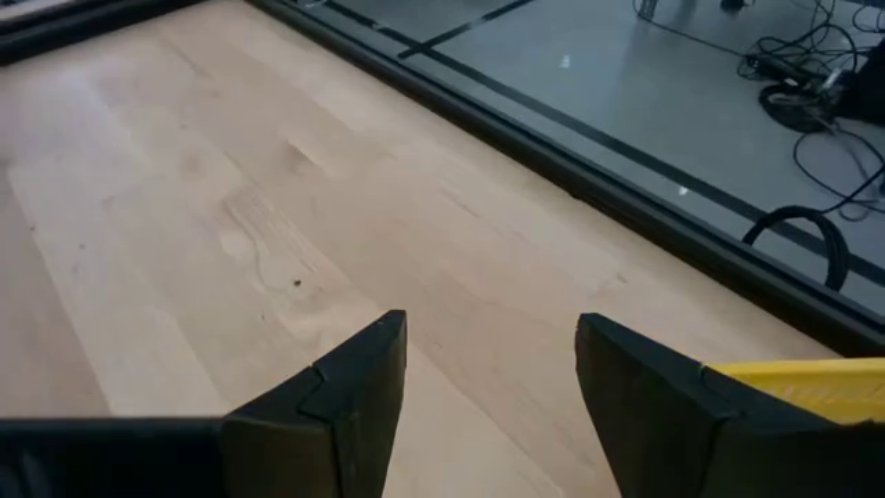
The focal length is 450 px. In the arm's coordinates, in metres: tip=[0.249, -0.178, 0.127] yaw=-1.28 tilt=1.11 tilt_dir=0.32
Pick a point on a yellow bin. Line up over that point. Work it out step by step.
Yellow bin: at (831, 386)
Going straight down, the gripper lands at: (483, 484)
Offset right in the image ≈ 0.141 m
Offset up in the image ≈ 0.020 m
Image right, in the arm's axes = (cos(yaw), sin(yaw)) = (cos(-1.28), sin(-1.28)) = (0.287, -0.958)
Image up, in the arm's axes = (-sin(yaw), cos(yaw)) = (0.958, 0.287)
Move = offset right · image right + offset up · image up = 0.141 · (0.287, -0.958) + 0.020 · (0.958, 0.287) = (0.060, -0.129) m
Target = tip + move = (0.249, -0.178) + (0.060, -0.129) = (0.309, -0.307) m
Length of the move = √(0.060² + (-0.129)²) = 0.142 m
Lined up to begin with (within 0.02 m)? 0.142 ≥ 0.02, so no
